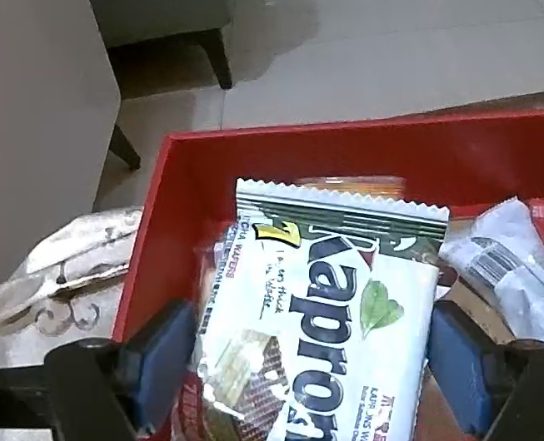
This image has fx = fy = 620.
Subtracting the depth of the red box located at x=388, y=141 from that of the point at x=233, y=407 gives -18 centimetres.
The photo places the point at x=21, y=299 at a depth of 35 centimetres.
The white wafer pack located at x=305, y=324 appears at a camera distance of 15 centimetres.
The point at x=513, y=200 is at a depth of 34 centimetres.
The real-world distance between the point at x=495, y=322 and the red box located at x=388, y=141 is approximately 11 centimetres.
